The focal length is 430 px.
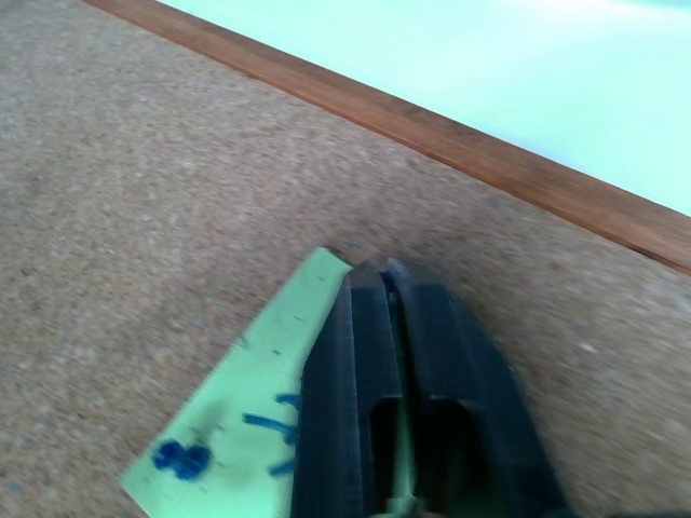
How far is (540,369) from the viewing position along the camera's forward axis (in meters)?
0.10

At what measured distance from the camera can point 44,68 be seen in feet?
0.60

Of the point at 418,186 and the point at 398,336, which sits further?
the point at 418,186

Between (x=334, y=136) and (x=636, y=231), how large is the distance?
0.10m

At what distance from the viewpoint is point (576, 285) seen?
11.0cm

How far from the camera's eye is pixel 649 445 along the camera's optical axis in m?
0.09

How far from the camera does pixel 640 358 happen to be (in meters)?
0.10

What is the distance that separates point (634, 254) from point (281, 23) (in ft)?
0.61

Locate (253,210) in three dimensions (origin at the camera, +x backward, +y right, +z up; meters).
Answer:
(-0.129, -0.027, 0.014)

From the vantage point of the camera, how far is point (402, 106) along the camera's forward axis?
15.3cm

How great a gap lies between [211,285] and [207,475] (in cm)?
4.7

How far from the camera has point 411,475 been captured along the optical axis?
2.64 inches

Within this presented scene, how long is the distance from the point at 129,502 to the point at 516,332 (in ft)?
0.31

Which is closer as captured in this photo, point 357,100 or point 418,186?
point 418,186

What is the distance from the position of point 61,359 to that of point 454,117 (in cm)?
15.0

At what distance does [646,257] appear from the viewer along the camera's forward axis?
0.11 m

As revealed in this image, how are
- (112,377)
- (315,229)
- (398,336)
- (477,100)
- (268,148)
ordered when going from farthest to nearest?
(477,100)
(268,148)
(315,229)
(112,377)
(398,336)

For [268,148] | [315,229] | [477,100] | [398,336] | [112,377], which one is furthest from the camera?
[477,100]

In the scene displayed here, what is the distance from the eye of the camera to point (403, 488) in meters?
0.07

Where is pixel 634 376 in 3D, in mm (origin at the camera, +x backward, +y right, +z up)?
(-96, 67, -27)

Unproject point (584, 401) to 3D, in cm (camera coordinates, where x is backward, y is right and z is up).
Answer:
(-9.3, 5.4, -3.2)

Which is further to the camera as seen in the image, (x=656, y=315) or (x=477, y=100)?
(x=477, y=100)

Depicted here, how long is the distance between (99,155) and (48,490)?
0.11 meters
